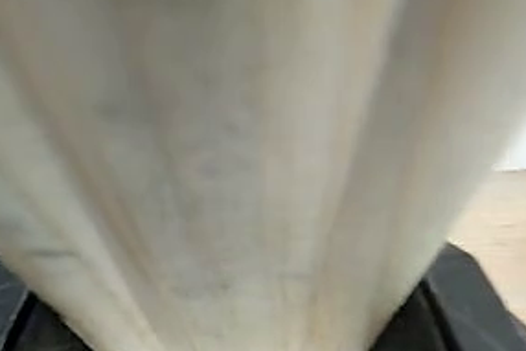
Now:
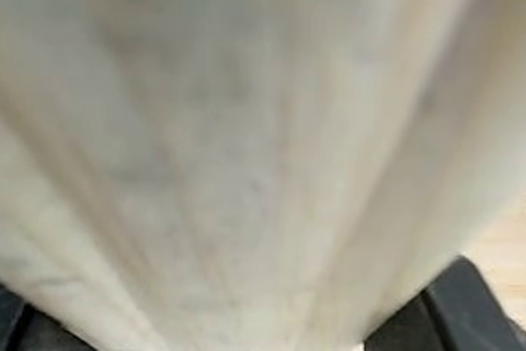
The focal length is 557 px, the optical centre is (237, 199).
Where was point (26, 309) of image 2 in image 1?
on the gripper
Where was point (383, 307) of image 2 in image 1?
on the gripper
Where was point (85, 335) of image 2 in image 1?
on the gripper
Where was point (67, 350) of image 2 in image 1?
on the gripper
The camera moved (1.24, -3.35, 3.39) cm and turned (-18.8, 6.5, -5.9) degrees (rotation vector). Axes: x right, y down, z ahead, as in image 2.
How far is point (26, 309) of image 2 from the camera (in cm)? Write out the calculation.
In image 1: it moves with the camera, so can't triangulate
Estimated depth ≈ 6.6 cm
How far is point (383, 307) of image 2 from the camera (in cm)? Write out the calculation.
In image 1: it moves with the camera, so can't triangulate
Estimated depth ≈ 7.1 cm
